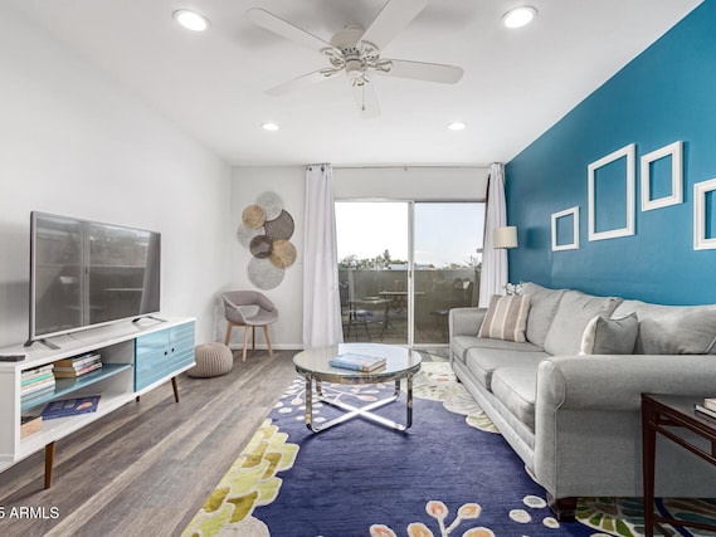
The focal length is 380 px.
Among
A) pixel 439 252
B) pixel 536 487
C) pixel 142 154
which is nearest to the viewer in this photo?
pixel 536 487

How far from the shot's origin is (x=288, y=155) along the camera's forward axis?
15.5 feet

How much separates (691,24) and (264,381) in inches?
155

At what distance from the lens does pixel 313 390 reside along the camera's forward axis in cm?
335

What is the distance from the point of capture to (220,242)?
16.3 ft

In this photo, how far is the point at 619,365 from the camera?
147 centimetres

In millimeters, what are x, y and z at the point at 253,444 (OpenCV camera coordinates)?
(-624, 1059, 2315)

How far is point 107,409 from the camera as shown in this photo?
230 cm

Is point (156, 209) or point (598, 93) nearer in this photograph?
point (598, 93)

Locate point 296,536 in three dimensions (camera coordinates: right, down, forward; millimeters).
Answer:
(-241, 1058, 1514)

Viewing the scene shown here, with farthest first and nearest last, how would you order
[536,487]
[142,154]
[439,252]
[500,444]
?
[439,252] → [142,154] → [500,444] → [536,487]

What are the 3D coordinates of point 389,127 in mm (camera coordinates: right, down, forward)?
(316, -1394, 3758)

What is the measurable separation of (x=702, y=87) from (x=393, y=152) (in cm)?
298

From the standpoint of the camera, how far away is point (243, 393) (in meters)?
3.30

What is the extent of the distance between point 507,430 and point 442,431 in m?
0.51

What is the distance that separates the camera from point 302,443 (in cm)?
232

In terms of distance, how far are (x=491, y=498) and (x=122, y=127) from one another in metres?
3.50

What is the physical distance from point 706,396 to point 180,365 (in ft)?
10.5

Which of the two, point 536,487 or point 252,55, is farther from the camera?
point 252,55

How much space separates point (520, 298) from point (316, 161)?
121 inches

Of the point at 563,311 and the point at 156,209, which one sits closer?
the point at 563,311

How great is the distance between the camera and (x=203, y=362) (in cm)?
373

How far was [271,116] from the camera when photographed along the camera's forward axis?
3.53 metres
